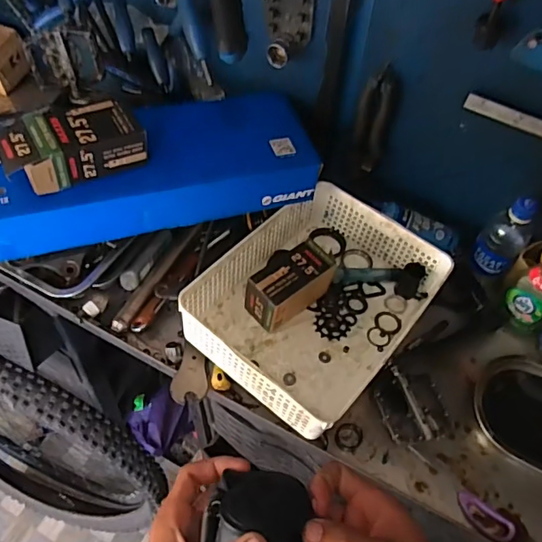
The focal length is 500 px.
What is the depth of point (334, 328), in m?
0.66
